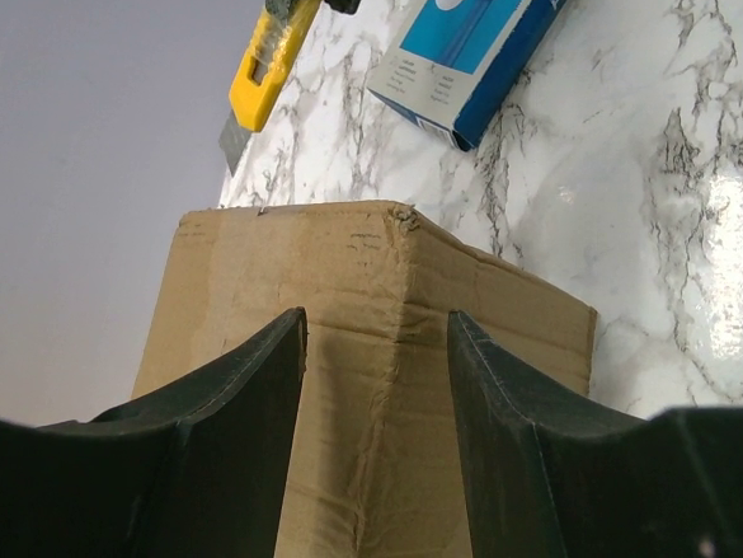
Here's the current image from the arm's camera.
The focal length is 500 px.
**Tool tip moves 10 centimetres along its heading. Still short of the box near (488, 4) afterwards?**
yes

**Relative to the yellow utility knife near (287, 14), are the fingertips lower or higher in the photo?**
lower

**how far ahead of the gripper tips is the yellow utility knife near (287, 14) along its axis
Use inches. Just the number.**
4.1

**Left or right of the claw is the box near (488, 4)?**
right

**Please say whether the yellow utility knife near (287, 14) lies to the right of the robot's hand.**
no

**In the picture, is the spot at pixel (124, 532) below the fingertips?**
yes

